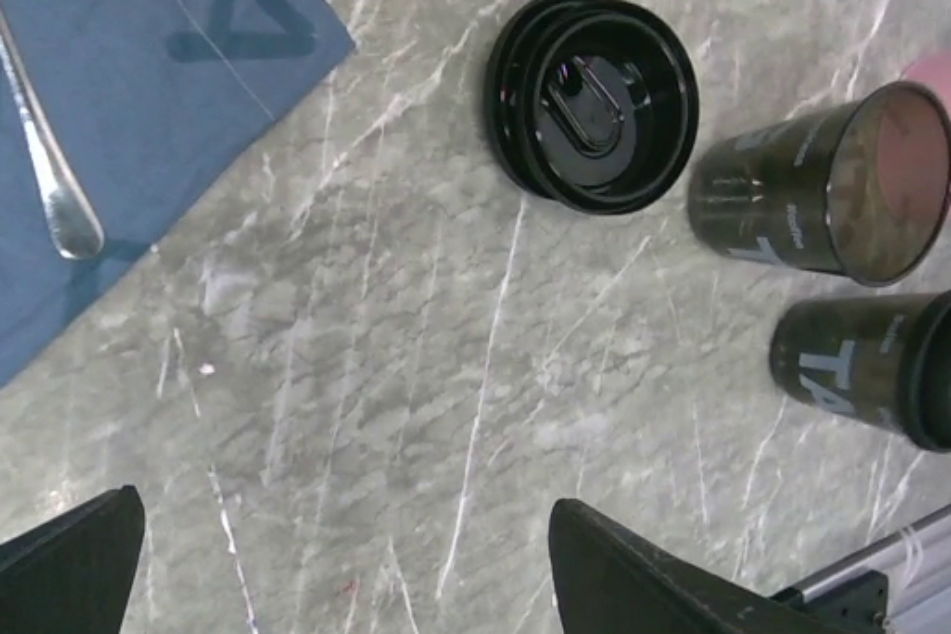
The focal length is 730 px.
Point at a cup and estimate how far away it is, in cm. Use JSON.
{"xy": [842, 191], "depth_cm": 31.6}
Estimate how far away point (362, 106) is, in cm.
31.4
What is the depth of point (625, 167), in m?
0.34
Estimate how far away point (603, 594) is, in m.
0.11
